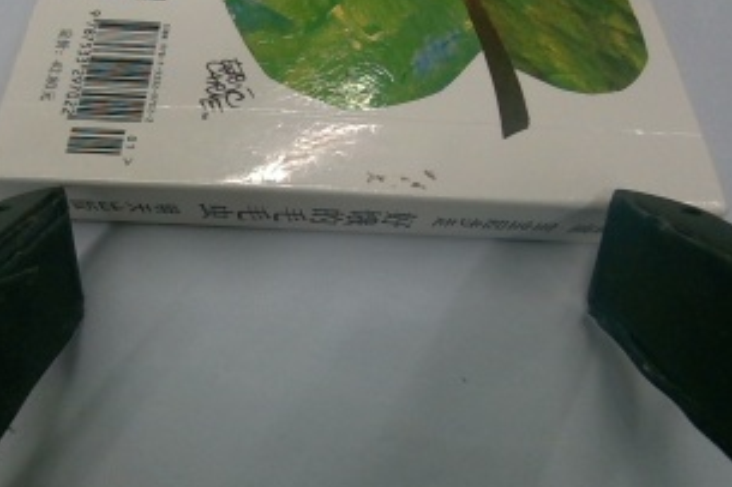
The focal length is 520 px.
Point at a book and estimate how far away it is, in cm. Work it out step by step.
Position in the image: (406, 80)
Endpoints: (10, 83), (680, 83)
Size in the image = 680 − 10 = 670 px
True size ≈ 11.6 cm
Distance = focal length × true size / size in the image = 520 × 11.6 / 670 = 9.0 cm
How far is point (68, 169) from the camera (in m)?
0.08
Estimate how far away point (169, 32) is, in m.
0.09
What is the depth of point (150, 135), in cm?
8.3
